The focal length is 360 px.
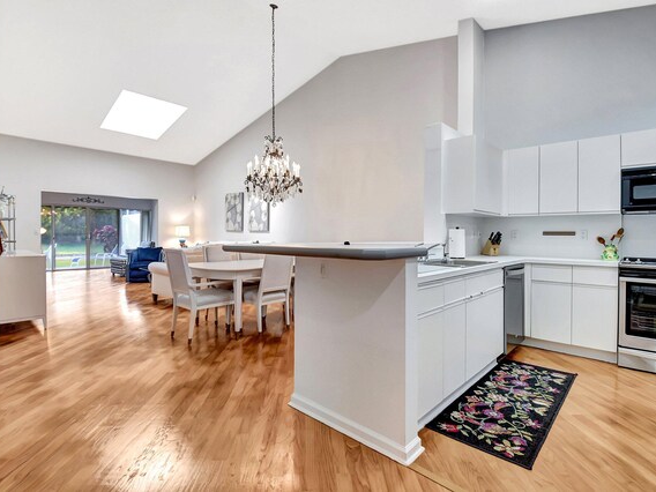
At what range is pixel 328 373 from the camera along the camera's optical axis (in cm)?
208

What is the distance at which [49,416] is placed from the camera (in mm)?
2207

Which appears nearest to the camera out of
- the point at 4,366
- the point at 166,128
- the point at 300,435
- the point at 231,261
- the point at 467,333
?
the point at 300,435

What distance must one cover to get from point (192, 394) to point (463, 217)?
3117 millimetres

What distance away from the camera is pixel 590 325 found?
121 inches

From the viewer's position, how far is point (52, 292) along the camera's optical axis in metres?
6.50

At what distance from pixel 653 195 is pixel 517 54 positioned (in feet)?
6.98

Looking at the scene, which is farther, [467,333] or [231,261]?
[231,261]

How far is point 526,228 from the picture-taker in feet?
12.8

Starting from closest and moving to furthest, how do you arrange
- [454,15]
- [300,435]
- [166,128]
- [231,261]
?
[300,435] < [454,15] < [231,261] < [166,128]

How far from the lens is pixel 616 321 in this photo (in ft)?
9.62

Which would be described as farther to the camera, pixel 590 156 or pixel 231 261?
pixel 231 261

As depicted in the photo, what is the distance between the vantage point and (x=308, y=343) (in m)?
2.20

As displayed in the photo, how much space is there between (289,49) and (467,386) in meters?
5.53

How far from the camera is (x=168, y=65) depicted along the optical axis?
5859mm

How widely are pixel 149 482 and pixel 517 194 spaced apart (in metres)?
3.91

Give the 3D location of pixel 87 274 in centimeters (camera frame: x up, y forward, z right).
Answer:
(-69, 891, -585)

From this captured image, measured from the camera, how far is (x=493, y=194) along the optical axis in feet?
11.9

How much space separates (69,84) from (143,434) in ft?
20.6

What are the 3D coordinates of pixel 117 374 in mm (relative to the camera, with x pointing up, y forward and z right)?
(-1003, 2837, -1635)

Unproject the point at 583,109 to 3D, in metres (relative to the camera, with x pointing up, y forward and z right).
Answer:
(1.42, 3.59, 2.65)

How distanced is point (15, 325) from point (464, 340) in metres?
5.07

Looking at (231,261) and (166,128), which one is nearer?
(231,261)
